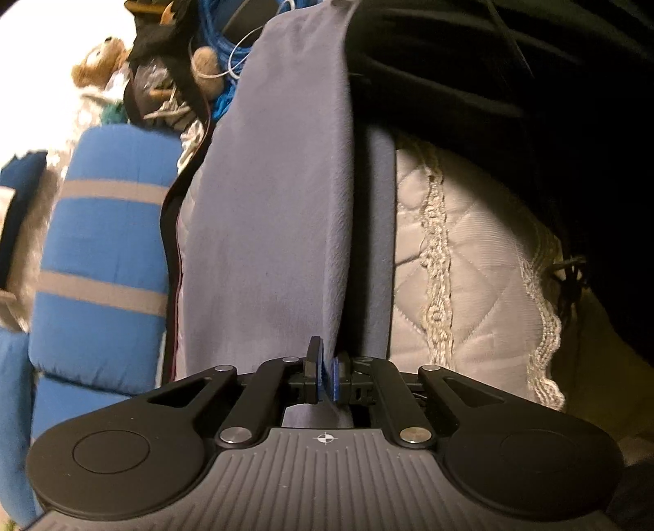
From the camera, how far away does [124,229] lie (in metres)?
0.505

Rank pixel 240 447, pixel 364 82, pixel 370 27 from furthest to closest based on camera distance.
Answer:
pixel 364 82 > pixel 370 27 > pixel 240 447

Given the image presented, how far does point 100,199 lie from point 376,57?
61.1 centimetres

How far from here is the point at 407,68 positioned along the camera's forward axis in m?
0.126

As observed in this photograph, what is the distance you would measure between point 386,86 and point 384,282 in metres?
0.112

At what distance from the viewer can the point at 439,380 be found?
8.3cm

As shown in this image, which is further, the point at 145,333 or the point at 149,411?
the point at 145,333

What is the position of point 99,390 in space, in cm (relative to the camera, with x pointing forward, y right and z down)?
(45.3, -44.8, 23.0)

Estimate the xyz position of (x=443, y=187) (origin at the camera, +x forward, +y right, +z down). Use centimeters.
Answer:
(15.8, 6.8, -5.0)

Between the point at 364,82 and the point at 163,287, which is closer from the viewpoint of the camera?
the point at 364,82

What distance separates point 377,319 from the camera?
0.153 m

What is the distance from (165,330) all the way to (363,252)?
0.499m

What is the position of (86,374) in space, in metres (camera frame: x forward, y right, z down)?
(0.430, -0.459, 0.190)

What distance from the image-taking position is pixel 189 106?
546mm

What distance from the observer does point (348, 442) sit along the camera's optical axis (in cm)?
6.2

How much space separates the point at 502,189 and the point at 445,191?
3.6 centimetres

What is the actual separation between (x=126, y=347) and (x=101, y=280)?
0.454 ft

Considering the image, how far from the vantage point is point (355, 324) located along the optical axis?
156 millimetres

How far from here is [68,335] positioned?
425 millimetres

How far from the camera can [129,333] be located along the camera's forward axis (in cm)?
48.1

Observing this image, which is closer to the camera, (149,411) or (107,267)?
(149,411)

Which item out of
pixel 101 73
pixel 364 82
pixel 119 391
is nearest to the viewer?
pixel 364 82

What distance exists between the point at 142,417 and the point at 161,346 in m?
0.522
